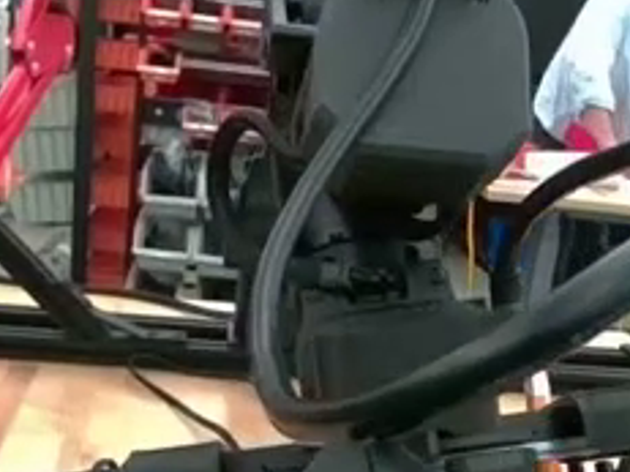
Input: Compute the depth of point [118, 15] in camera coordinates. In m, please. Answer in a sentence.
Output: That's 2.46 m.
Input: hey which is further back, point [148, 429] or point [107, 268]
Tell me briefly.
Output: Point [107, 268], I'd say.
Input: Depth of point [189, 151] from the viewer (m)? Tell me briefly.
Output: 2.58 m.
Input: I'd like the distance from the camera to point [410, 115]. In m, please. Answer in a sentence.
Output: I'd say 0.25 m.
